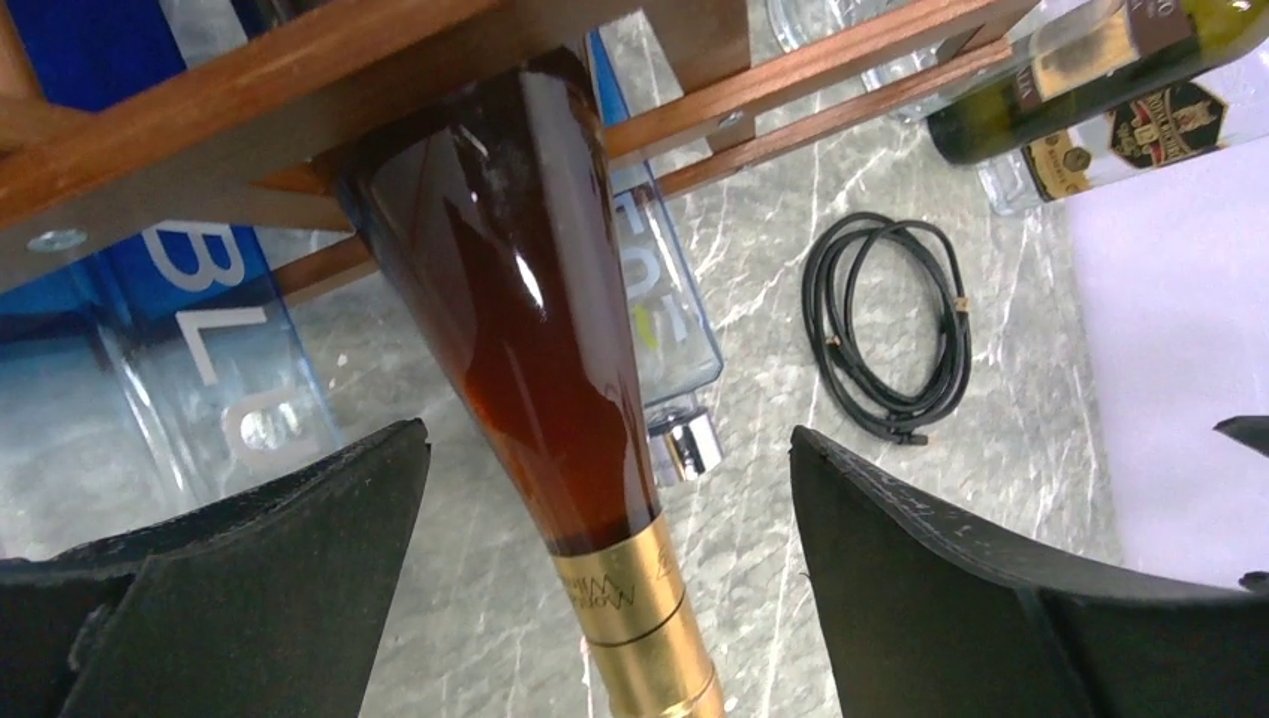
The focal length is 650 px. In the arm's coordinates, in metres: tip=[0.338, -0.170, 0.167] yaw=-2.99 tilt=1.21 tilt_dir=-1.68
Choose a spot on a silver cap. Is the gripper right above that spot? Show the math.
Silver cap: at (684, 445)
Where the gripper would land: (603, 439)
Offset right in the image ≈ 0.075 m
Offset up in the image ≈ 0.011 m
Image right, in the arm's axes = (cos(yaw), sin(yaw)) = (cos(-2.99), sin(-2.99)) = (-0.989, -0.151)
Image up, in the arm's axes = (-sin(yaw), cos(yaw)) = (0.151, -0.989)
Move = offset right × image right + offset up × image up = 0.075 × (-0.989, -0.151) + 0.011 × (0.151, -0.989) = (-0.073, -0.022) m
New position = tip + move = (0.338, -0.170) + (-0.073, -0.022) = (0.265, -0.192) m
Distance to move = √((-0.073)² + (-0.022)²) = 0.076 m
Lined up (within 0.02 m)? 0.076 ≥ 0.02, so no
